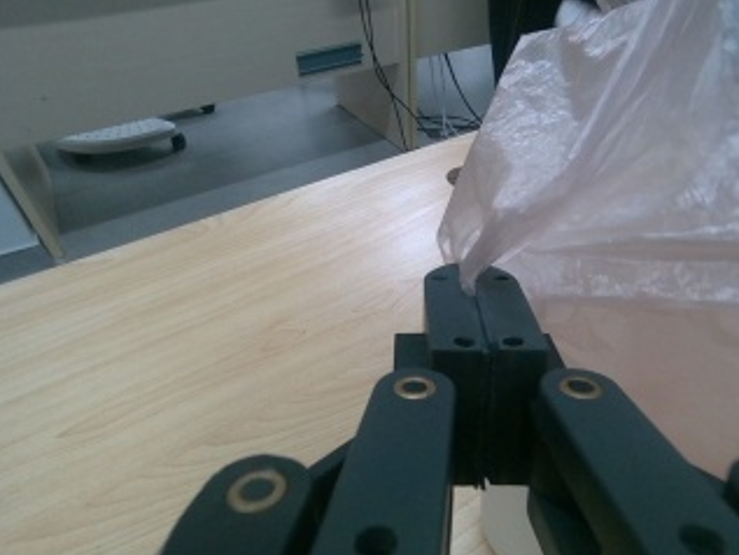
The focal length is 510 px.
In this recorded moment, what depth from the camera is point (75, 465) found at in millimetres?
294

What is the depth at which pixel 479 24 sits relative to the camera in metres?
1.669

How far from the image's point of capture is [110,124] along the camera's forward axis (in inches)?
53.28

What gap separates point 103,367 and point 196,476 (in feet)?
0.383

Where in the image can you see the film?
[712, 173]

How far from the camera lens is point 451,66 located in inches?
75.44

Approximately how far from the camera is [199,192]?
1678 millimetres

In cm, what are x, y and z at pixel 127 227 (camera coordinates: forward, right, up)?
(154.4, -70.8, 14.8)

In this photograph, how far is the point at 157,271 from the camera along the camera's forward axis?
0.425 m

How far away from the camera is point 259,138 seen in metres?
1.957

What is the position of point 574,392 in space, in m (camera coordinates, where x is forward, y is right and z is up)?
(0.069, 0.029, -0.016)

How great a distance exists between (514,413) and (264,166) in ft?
5.888

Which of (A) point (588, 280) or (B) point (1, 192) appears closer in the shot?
(A) point (588, 280)

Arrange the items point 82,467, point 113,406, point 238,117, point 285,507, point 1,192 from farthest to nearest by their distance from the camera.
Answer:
1. point 238,117
2. point 1,192
3. point 113,406
4. point 82,467
5. point 285,507

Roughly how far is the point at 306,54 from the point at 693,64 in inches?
58.72

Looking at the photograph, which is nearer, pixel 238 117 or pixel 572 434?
pixel 572 434

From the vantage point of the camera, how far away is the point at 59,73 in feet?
4.063

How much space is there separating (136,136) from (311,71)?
71.3cm
